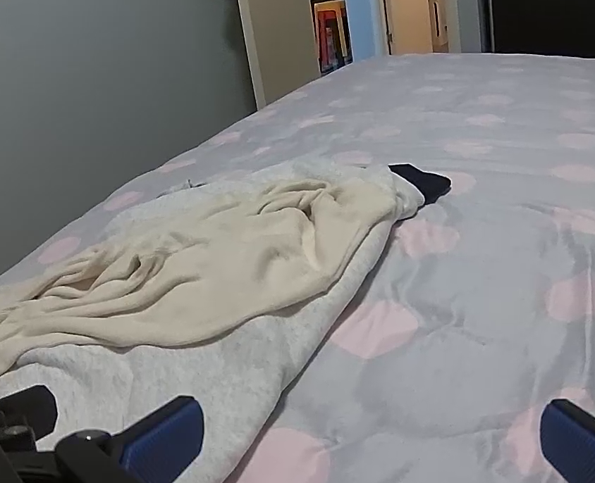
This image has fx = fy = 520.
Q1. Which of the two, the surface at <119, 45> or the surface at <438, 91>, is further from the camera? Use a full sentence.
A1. Comparing the surface at <119, 45> with the surface at <438, 91>, the object at greater depth is the surface at <119, 45>.

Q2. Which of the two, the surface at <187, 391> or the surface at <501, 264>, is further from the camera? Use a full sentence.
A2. Comparing the surface at <187, 391> with the surface at <501, 264>, the object at greater depth is the surface at <501, 264>.

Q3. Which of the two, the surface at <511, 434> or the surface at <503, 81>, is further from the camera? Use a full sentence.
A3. Comparing the surface at <511, 434> with the surface at <503, 81>, the object at greater depth is the surface at <503, 81>.

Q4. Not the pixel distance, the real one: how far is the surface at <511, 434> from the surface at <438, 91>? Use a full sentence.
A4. The actual distance between the surface at <511, 434> and the surface at <438, 91> is close to 914mm.

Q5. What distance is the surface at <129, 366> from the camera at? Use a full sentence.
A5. In camera coordinates, the surface at <129, 366> has a depth of 363mm.

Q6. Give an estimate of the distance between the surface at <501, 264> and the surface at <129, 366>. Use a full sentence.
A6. In the real scene, the surface at <501, 264> and the surface at <129, 366> are separated by 326mm, point to point.

